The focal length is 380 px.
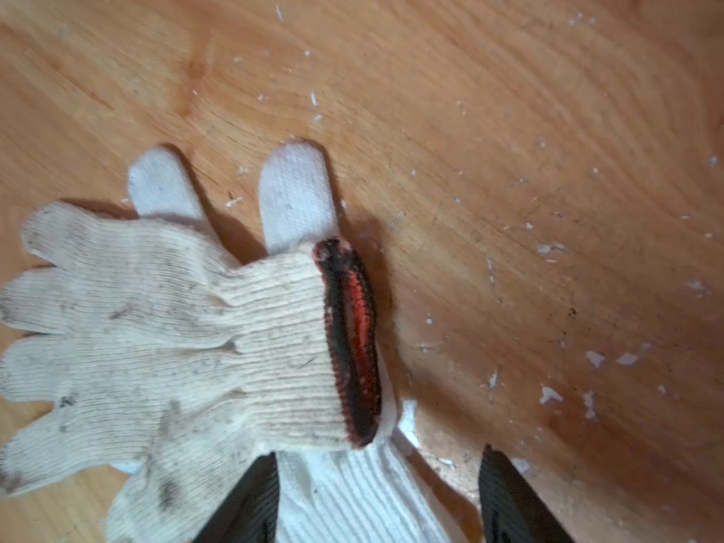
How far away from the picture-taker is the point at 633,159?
0.105m

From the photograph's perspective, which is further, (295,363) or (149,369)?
(149,369)

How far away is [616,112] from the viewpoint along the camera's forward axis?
0.350 ft

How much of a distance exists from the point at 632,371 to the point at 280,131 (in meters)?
0.144

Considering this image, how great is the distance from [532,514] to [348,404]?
0.194ft

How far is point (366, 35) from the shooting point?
13.9cm

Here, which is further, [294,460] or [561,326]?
[294,460]

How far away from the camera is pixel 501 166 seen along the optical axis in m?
0.120

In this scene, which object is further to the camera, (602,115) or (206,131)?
(206,131)

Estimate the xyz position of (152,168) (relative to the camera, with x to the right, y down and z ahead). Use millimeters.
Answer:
(-95, -44, 175)

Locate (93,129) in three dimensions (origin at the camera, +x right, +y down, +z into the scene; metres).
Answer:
(-0.139, -0.069, 0.199)

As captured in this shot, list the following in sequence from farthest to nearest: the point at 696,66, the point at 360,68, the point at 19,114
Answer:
the point at 19,114 > the point at 360,68 > the point at 696,66

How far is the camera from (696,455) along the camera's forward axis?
0.100 m

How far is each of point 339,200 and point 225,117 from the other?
6.7cm

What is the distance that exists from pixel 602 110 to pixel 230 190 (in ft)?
0.460

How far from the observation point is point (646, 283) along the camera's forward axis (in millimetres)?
104

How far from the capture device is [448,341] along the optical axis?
0.126 metres

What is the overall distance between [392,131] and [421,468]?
0.361 ft

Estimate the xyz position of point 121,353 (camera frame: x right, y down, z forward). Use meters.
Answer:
(-0.107, 0.034, 0.174)

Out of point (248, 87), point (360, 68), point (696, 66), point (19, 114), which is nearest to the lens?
point (696, 66)

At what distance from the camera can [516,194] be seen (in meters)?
0.118

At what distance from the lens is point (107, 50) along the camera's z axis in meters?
0.196

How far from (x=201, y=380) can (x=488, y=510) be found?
114 millimetres
